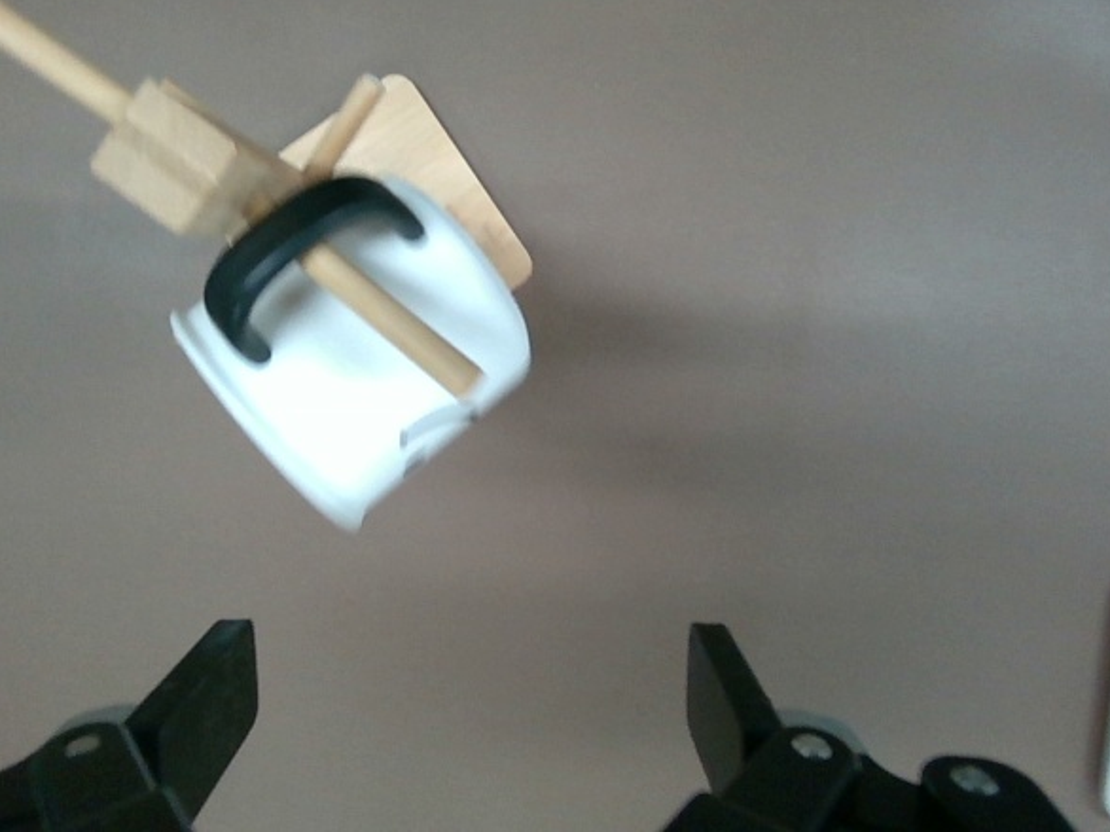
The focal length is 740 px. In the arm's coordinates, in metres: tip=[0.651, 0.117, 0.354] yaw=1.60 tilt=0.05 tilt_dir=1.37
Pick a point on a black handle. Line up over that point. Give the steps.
Black handle: pixel (334, 205)
Where the gripper would land: (483, 424)
Offset right in the image ≈ -0.033 m
Offset up in the image ≈ 0.106 m
Image right, in the arm's axes = (cos(yaw), sin(yaw)) = (cos(1.60), sin(1.60)) = (-0.029, 1.000)
Image up, in the arm's axes = (-sin(yaw), cos(yaw)) = (-1.000, -0.029)
Move = offset right × image right + offset up × image up = -0.033 × (-0.029, 1.000) + 0.106 × (-1.000, -0.029) = (-0.105, -0.036) m
Goal = tip + move = (0.651, 0.117) + (-0.105, -0.036) = (0.546, 0.081) m
Length of the move = √((-0.105)² + (-0.036)²) = 0.111 m
Lined up already (within 0.02 m)? 0.111 ≥ 0.02, so no
